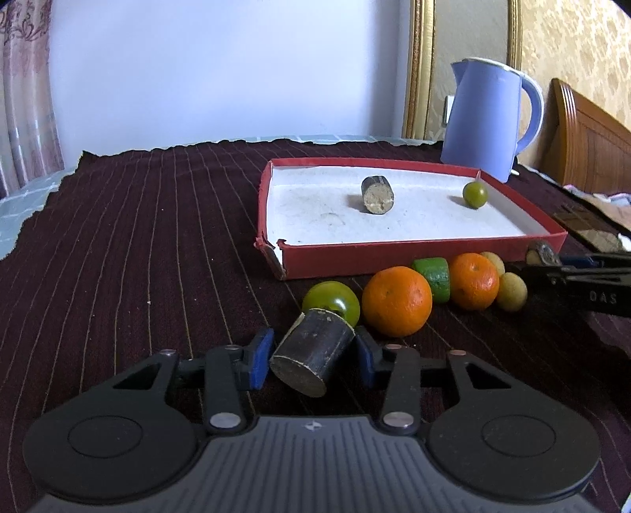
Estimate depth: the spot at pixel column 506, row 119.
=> about 407mm
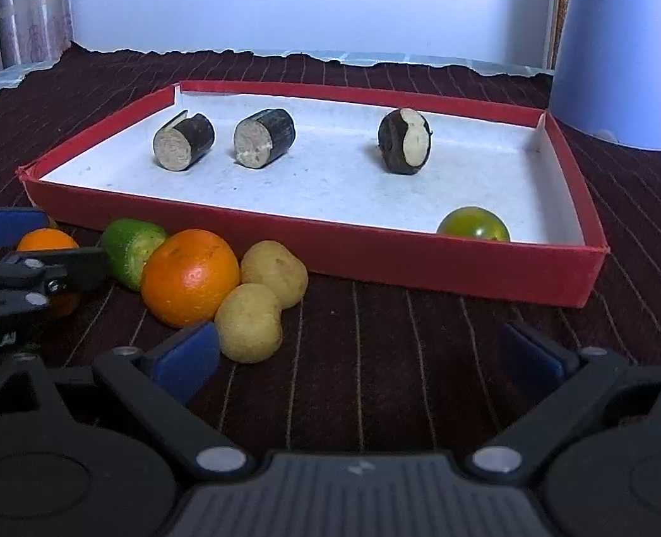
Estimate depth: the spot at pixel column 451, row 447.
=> about 142mm
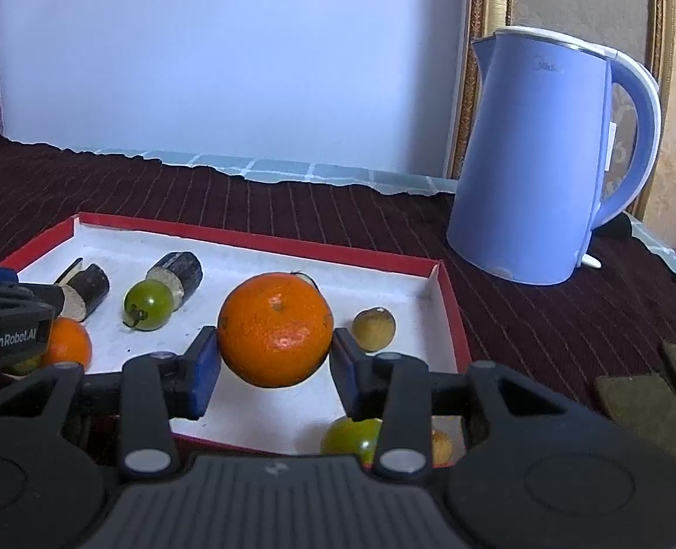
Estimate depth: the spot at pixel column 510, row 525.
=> about 46mm
